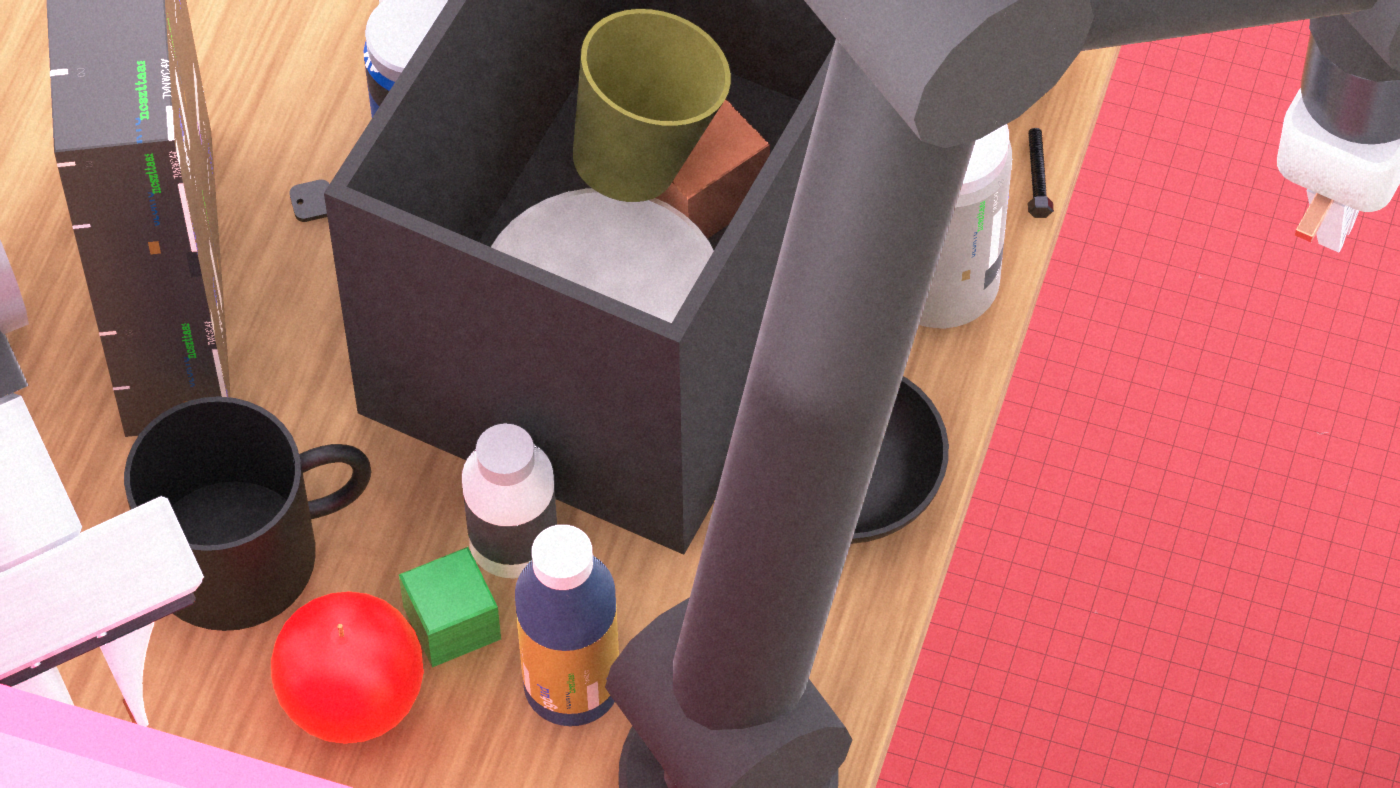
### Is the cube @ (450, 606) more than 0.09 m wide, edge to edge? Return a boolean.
false

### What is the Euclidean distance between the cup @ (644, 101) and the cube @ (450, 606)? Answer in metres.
0.3 m

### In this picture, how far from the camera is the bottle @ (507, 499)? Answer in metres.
2.2 m

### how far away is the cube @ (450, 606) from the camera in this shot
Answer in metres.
2.2 m

